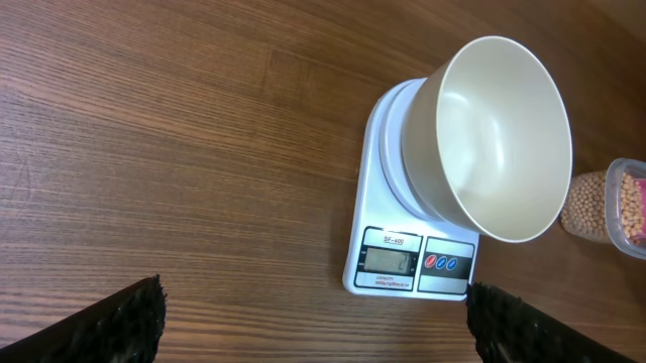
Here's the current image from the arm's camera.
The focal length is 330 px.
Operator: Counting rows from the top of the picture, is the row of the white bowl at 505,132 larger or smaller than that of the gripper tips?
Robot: Smaller
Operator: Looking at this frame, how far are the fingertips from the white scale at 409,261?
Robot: 23.5 centimeters
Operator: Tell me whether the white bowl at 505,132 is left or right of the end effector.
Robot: Right
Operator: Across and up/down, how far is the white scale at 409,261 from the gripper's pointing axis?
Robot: Right: 8.2 centimeters, then down: 13.3 centimeters
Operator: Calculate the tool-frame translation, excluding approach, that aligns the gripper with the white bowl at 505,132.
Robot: Right: 18.4 centimeters, then down: 2.7 centimeters
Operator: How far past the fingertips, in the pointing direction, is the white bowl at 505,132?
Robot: 24.7 centimeters
